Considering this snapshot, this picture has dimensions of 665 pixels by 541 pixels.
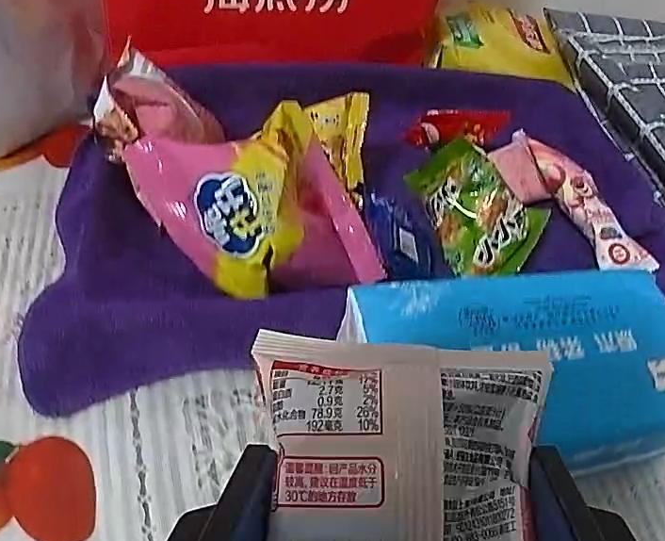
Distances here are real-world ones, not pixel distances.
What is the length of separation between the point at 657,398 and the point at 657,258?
0.137m

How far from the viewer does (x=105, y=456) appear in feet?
0.752

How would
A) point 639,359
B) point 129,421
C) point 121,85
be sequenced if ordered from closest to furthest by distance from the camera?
point 639,359, point 129,421, point 121,85

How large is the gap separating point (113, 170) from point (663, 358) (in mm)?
290

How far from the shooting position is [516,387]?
4.42 inches

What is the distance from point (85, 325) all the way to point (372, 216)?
0.487 feet

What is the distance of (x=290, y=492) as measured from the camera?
10.2 cm

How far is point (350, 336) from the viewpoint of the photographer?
0.231 metres

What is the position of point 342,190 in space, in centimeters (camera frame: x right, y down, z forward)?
(0.5, -4.2, 30.1)

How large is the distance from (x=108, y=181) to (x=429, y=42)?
0.866ft

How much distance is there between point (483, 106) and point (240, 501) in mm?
378

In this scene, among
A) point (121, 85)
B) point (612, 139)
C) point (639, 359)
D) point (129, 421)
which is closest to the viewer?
point (639, 359)

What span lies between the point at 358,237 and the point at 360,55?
16.3 cm

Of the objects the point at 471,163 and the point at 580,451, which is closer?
the point at 580,451

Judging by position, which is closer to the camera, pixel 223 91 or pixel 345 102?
pixel 345 102

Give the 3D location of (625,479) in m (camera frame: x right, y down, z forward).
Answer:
(0.141, 0.100, 0.241)

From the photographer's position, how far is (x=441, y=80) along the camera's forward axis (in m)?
0.401

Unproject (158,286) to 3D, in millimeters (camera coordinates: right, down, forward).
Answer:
(-81, 7, 262)

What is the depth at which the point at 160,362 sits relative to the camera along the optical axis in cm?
24.9

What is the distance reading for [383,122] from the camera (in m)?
0.396

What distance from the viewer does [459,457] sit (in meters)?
0.105

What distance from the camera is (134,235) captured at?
284 millimetres

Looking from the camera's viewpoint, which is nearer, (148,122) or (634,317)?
(634,317)
